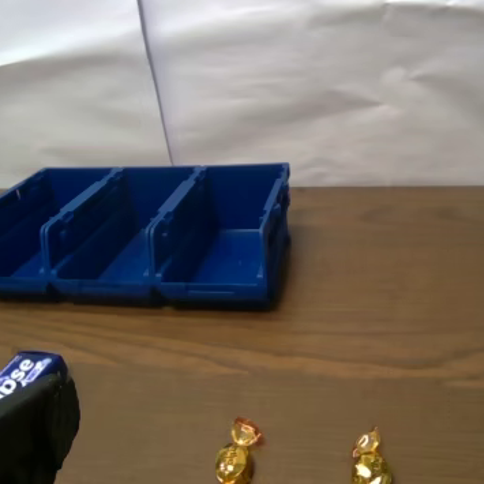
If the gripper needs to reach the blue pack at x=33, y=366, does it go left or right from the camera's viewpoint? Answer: left
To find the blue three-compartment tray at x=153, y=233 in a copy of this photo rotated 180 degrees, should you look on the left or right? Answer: right
